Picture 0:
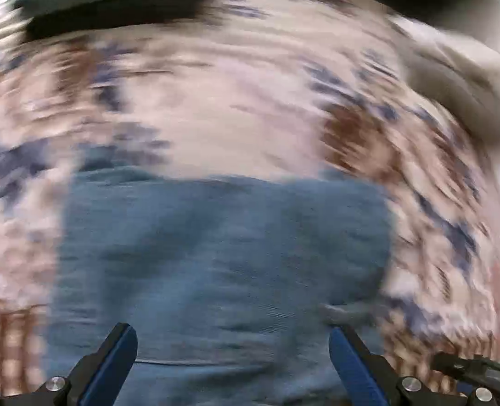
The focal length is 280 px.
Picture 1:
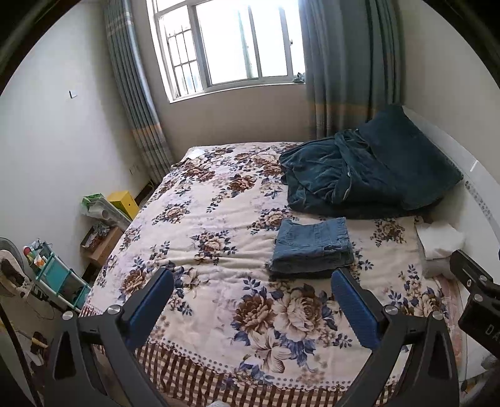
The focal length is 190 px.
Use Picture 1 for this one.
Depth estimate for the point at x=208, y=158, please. approx. 146.0 centimetres
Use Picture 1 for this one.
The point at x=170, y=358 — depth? approx. 46.3 centimetres
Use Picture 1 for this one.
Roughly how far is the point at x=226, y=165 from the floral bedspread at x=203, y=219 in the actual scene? approx. 52.7 centimetres
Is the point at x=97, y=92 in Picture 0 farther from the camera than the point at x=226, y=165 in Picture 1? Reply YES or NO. NO
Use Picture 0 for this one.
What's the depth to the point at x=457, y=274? approx. 30.7 centimetres
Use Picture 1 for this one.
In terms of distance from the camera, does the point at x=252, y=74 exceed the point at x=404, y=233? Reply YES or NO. YES
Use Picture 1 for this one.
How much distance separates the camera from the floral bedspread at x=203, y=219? approx. 95.7 centimetres
